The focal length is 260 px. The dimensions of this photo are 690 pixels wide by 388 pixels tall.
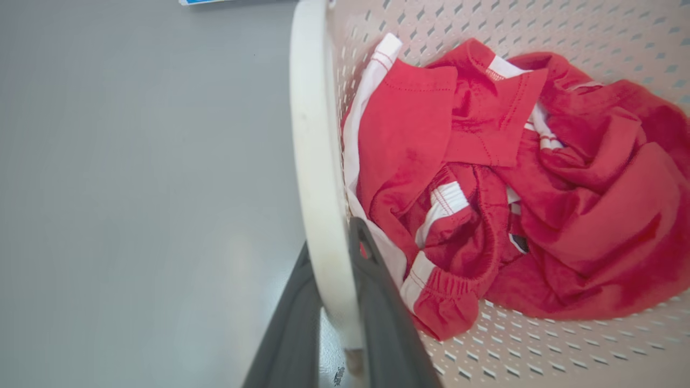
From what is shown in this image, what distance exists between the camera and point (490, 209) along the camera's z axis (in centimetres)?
17.2

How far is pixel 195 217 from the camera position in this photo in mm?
197

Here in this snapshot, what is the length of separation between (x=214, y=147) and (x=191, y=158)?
0.062 ft

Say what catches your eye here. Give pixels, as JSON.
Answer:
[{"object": "laundry basket", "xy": [315, 134]}]

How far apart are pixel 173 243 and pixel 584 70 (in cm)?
33.1

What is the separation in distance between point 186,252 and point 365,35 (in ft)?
0.627

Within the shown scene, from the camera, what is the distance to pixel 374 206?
17.3 centimetres

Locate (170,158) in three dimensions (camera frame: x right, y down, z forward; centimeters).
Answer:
(-13.5, -3.7, 19.5)

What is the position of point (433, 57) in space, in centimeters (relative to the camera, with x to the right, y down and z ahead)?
(5.6, -9.8, 16.7)

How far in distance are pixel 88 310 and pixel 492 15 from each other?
0.343 m

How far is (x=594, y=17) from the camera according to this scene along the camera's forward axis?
154 millimetres

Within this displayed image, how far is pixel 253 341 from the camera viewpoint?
19.5 centimetres

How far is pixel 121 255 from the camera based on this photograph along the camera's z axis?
0.190 m

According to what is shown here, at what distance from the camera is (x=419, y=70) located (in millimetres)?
159

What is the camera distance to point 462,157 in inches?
6.50
